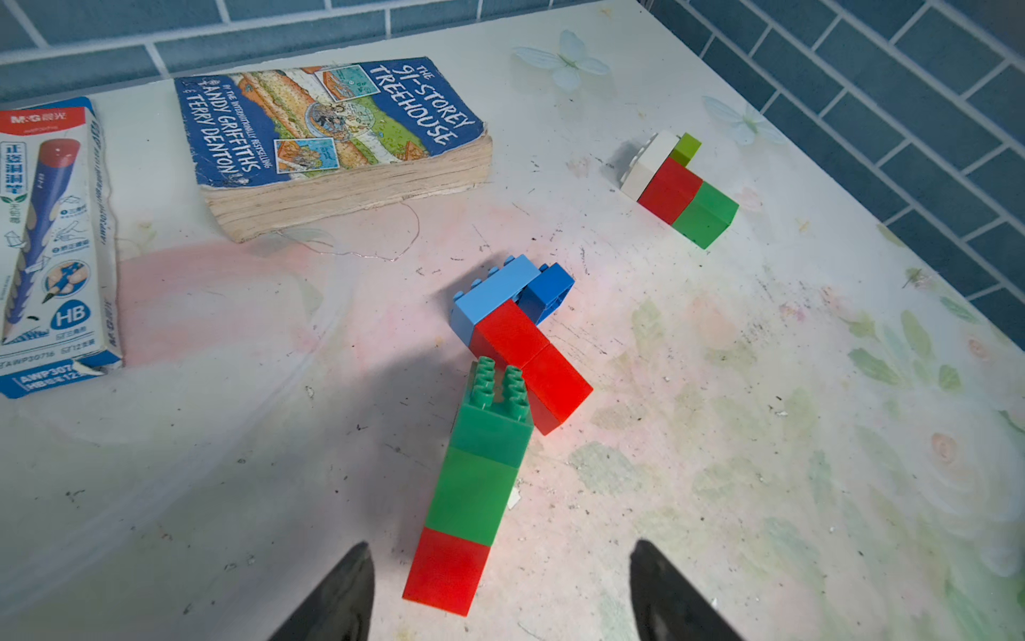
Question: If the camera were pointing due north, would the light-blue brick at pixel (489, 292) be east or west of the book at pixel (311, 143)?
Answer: east

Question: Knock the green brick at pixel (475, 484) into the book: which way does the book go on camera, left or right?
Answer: left

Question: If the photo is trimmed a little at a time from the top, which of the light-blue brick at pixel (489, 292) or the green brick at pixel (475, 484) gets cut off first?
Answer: the light-blue brick

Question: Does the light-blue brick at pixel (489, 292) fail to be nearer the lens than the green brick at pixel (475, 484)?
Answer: yes

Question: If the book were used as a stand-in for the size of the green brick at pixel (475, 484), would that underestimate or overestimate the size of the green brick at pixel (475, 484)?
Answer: overestimate

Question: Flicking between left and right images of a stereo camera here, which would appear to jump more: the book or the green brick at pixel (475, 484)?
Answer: the green brick

